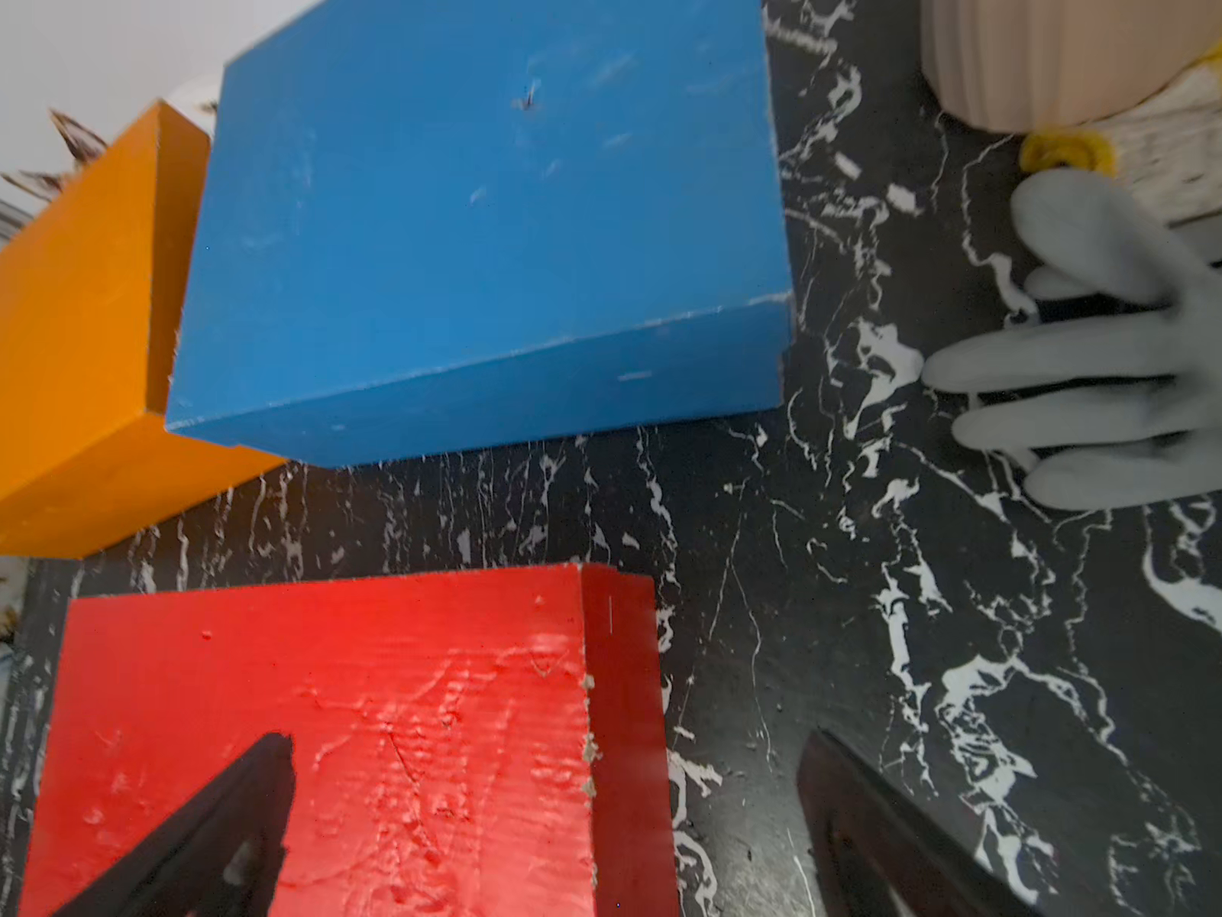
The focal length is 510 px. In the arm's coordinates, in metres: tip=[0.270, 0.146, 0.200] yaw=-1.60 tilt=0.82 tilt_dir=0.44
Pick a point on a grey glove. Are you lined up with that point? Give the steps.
Grey glove: pixel (1123, 472)
Going straight down, the gripper lands at: (714, 662)
Error right in the image ~ 0.159 m
Error up in the image ~ 0.074 m
Image right, in the arm's axes = (cos(yaw), sin(yaw)) = (cos(-1.60), sin(-1.60)) = (-0.029, -1.000)
Image up, in the arm's axes = (-sin(yaw), cos(yaw)) = (1.000, -0.029)
Move = error right * image right + error up * image up = 0.159 * (-0.029, -1.000) + 0.074 * (1.000, -0.029) = (0.069, -0.161) m
Target = tip + move = (0.270, 0.146) + (0.069, -0.161) = (0.339, -0.015) m
Distance to move = sqrt(0.069**2 + (-0.161)**2) = 0.175 m
Lined up (within 0.02 m)? 0.175 >= 0.02, so no
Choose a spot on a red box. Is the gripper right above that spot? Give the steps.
Red box: pixel (461, 698)
Going straight down, the gripper lands at: (714, 662)
Error right in the image ~ -0.072 m
Error up in the image ~ -0.006 m
Image right, in the arm's axes = (cos(yaw), sin(yaw)) = (cos(-1.60), sin(-1.60)) = (-0.029, -1.000)
Image up, in the arm's axes = (-sin(yaw), cos(yaw)) = (1.000, -0.029)
Move = error right * image right + error up * image up = -0.072 * (-0.029, -1.000) + (-0.006) * (1.000, -0.029) = (-0.004, 0.072) m
Target = tip + move = (0.270, 0.146) + (-0.004, 0.072) = (0.266, 0.218) m
Distance to move = sqrt((-0.004)**2 + 0.072**2) = 0.072 m
Lined up (within 0.02 m)? 0.072 >= 0.02, so no
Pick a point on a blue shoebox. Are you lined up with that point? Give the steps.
Blue shoebox: pixel (492, 259)
Going straight down, the gripper lands at: (714, 662)
Error right in the image ~ -0.064 m
Error up in the image ~ 0.160 m
Image right, in the arm's axes = (cos(yaw), sin(yaw)) = (cos(-1.60), sin(-1.60)) = (-0.029, -1.000)
Image up, in the arm's axes = (-sin(yaw), cos(yaw)) = (1.000, -0.029)
Move = error right * image right + error up * image up = -0.064 * (-0.029, -1.000) + 0.160 * (1.000, -0.029) = (0.162, 0.059) m
Target = tip + move = (0.270, 0.146) + (0.162, 0.059) = (0.432, 0.205) m
Distance to move = sqrt(0.162**2 + 0.059**2) = 0.172 m
Lined up (within 0.02 m)? 0.172 >= 0.02, so no
